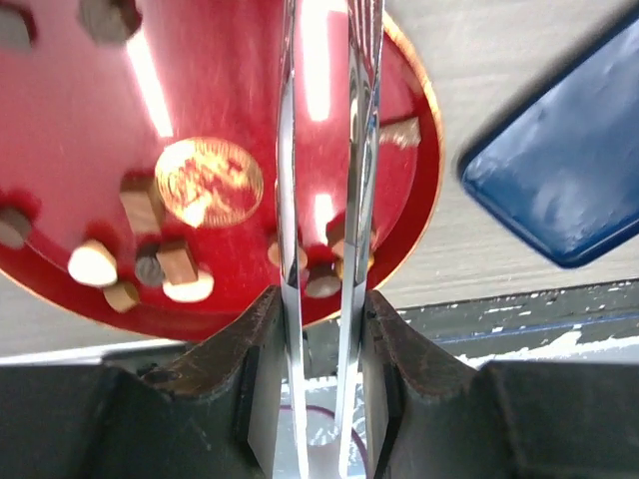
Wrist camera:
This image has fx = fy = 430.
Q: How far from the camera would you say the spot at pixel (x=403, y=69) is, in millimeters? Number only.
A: 241
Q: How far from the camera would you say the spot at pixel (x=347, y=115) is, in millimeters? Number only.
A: 266
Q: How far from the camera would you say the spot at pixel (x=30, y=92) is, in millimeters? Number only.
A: 238
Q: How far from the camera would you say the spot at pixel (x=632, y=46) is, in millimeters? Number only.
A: 254
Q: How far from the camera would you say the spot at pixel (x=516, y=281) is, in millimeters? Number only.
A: 412
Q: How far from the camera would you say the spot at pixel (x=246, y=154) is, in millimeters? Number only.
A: 278
